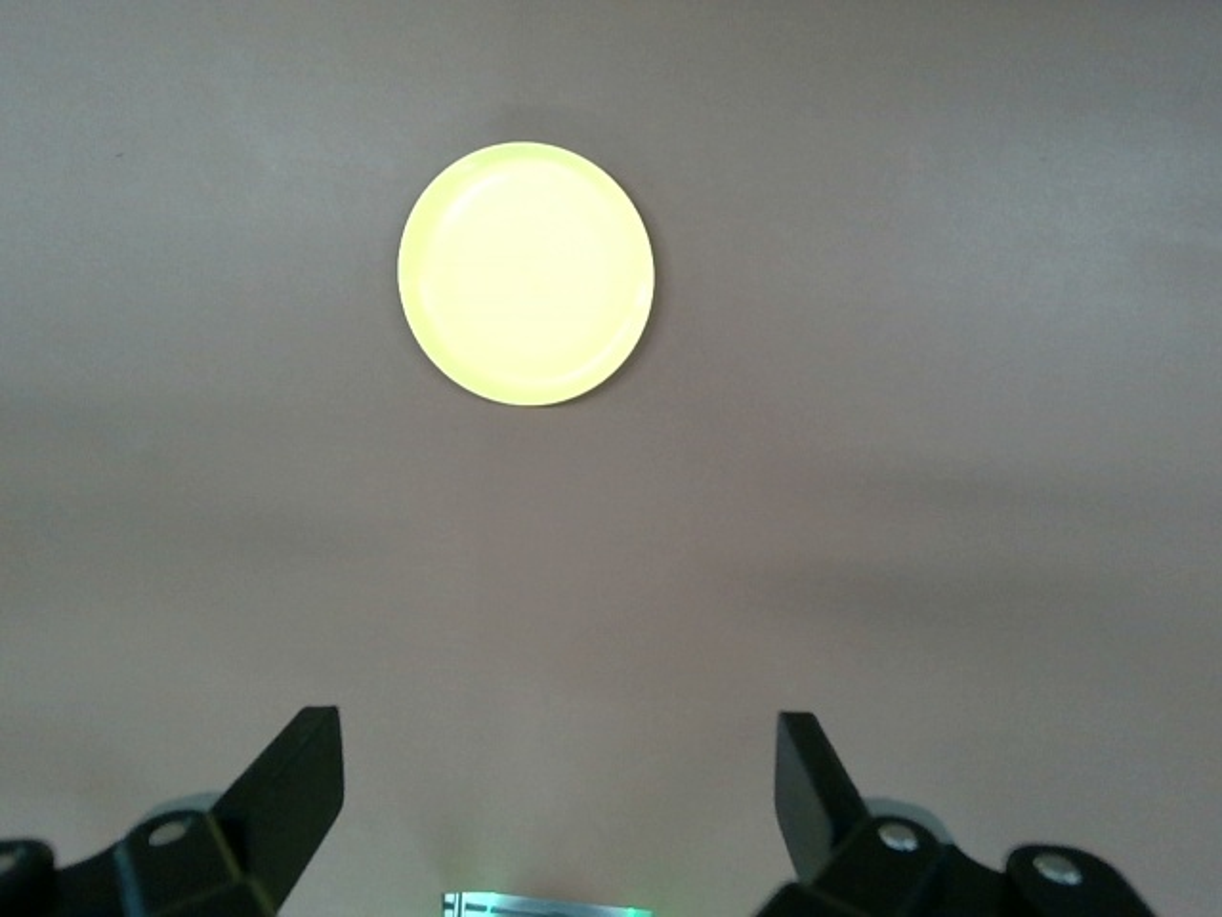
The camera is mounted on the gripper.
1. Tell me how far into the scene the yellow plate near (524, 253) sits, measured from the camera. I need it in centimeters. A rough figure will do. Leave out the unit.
54
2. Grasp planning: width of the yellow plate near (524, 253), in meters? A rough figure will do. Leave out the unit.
0.19
